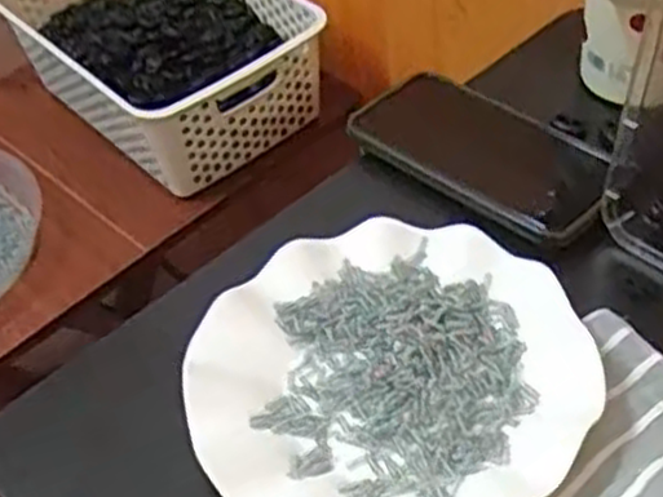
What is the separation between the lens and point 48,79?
3.191 ft

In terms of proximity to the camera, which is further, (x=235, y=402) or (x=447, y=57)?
(x=447, y=57)

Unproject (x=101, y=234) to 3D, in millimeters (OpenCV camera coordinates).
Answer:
(-209, -13, 850)

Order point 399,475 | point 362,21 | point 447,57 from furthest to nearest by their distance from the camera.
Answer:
point 362,21, point 447,57, point 399,475

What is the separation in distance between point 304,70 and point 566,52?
318mm

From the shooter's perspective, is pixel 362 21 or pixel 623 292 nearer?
pixel 623 292

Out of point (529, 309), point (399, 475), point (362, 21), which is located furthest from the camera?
point (362, 21)

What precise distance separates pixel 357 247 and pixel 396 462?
12.4 centimetres

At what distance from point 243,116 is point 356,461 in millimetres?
498

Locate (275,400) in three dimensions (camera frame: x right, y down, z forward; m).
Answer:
(-0.026, 0.073, 0.437)

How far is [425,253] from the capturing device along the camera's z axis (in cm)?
48.4

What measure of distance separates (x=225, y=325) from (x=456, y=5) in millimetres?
423

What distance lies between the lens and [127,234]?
2.783 feet

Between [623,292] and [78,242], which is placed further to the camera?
[78,242]

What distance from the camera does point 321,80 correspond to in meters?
0.911

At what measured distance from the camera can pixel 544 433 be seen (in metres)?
0.396

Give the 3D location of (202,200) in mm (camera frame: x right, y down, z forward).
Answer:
(-122, -45, 883)

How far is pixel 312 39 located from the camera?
33.95 inches

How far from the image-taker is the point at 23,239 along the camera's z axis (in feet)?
2.762

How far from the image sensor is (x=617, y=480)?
0.393 meters

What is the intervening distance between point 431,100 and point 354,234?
0.491 ft

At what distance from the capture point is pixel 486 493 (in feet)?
1.249

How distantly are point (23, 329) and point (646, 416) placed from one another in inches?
21.50
